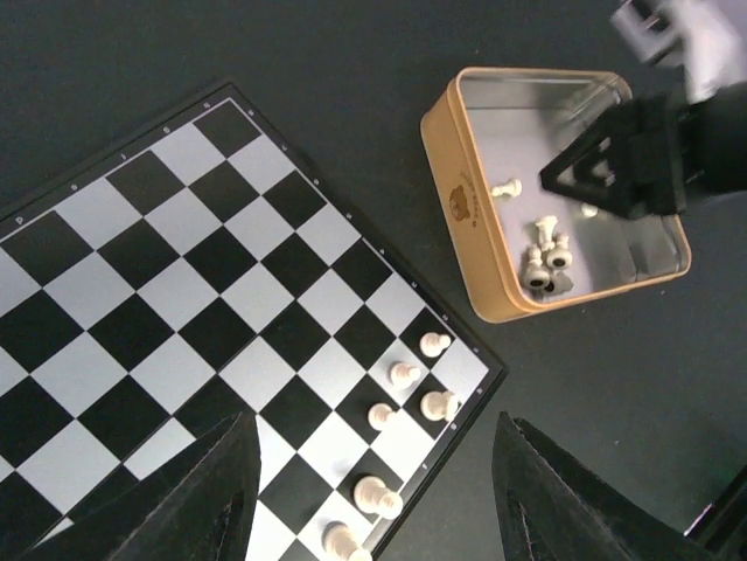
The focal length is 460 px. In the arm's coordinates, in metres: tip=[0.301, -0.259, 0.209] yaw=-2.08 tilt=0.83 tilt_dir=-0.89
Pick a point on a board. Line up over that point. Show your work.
Board: pixel (190, 283)
Spot straight below the gripper: (259, 434)
Error right in the picture ≈ -0.046 m
Error up in the picture ≈ 0.083 m
Picture right, in the arm's axes = (cos(yaw), sin(yaw)) = (cos(-2.08), sin(-2.08)) = (-0.487, -0.873)
Picture up, in the arm's axes = (-sin(yaw), cos(yaw)) = (0.873, -0.487)
Move = error right × picture right + error up × picture up = -0.046 × (-0.487, -0.873) + 0.083 × (0.873, -0.487) = (0.095, 0.000) m
Goal = tip + move = (0.301, -0.259) + (0.095, 0.000) = (0.396, -0.259) m
Length of the move = √(0.095² + 0.000²) = 0.095 m
Already lined up (within 0.02 m)? 0.095 ≥ 0.02, so no
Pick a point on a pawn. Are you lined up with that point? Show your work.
Pawn: pixel (439, 406)
Spot straight below the gripper: (259, 434)
Error right in the picture ≈ 0.104 m
Error up in the picture ≈ 0.017 m
Picture right, in the arm's axes = (cos(yaw), sin(yaw)) = (cos(-2.08), sin(-2.08)) = (-0.487, -0.873)
Picture up, in the arm's axes = (-sin(yaw), cos(yaw)) = (0.873, -0.487)
Move = error right × picture right + error up × picture up = 0.104 × (-0.487, -0.873) + 0.017 × (0.873, -0.487) = (-0.036, -0.099) m
Goal = tip + move = (0.301, -0.259) + (-0.036, -0.099) = (0.265, -0.358) m
Length of the move = √((-0.036)² + (-0.099)²) = 0.105 m
Lined up (within 0.02 m)? 0.105 ≥ 0.02, so no
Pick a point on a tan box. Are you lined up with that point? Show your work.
Tan box: pixel (502, 122)
Spot straight below the gripper: (259, 434)
Error right in the picture ≈ 0.189 m
Error up in the picture ≈ 0.261 m
Picture right, in the arm's axes = (cos(yaw), sin(yaw)) = (cos(-2.08), sin(-2.08)) = (-0.487, -0.873)
Picture up, in the arm's axes = (-sin(yaw), cos(yaw)) = (0.873, -0.487)
Move = error right × picture right + error up × picture up = 0.189 × (-0.487, -0.873) + 0.261 × (0.873, -0.487) = (0.136, -0.292) m
Goal = tip + move = (0.301, -0.259) + (0.136, -0.292) = (0.437, -0.551) m
Length of the move = √(0.136² + (-0.292)²) = 0.322 m
Lined up (within 0.02 m)? 0.322 ≥ 0.02, so no
